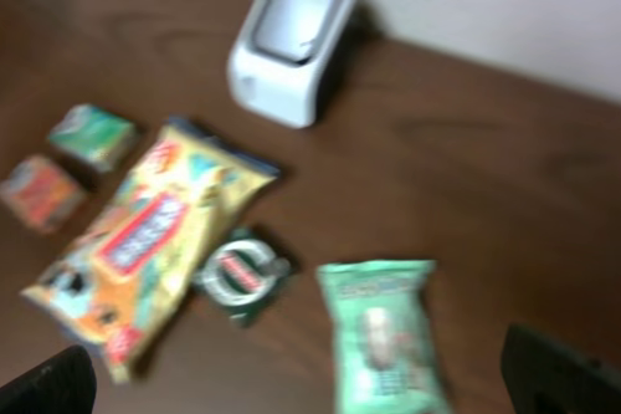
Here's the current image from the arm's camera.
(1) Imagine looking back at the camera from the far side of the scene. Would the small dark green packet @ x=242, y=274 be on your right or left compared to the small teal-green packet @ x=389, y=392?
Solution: Right
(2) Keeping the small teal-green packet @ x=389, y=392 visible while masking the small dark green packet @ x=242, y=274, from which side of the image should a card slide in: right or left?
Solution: Left
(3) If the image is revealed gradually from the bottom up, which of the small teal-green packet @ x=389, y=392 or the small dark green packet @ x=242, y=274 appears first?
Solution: The small teal-green packet
